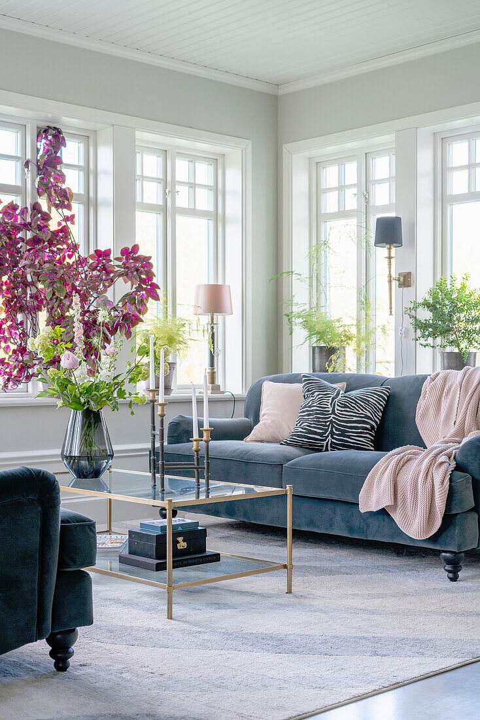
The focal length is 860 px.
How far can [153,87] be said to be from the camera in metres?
5.86

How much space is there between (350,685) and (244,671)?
327 mm

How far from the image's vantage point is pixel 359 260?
6250mm

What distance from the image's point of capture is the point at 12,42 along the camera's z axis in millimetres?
5172

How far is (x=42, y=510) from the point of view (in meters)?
2.43

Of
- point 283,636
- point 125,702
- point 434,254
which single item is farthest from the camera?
point 434,254

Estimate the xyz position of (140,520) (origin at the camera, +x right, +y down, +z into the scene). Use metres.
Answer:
(-0.61, 0.99, 5.26)

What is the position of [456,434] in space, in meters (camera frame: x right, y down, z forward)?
(1.08, 0.37, 4.26)

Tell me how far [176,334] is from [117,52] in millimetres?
1901

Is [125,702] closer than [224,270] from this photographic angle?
Yes

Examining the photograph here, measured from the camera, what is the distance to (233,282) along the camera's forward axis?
6434mm

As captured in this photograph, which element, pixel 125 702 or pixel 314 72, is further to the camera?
pixel 314 72

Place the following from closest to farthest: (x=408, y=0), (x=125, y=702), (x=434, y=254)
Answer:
(x=125, y=702) < (x=408, y=0) < (x=434, y=254)

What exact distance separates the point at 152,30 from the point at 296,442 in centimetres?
273

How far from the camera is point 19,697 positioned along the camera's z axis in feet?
7.63

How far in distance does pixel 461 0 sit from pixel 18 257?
118 inches

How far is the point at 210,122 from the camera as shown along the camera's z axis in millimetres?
6180

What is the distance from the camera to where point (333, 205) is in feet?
21.3

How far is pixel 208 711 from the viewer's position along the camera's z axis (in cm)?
223

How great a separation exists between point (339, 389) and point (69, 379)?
1.75 m

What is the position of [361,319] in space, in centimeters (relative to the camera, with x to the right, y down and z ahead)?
(87, -29, 617)

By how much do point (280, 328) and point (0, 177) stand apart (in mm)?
2376
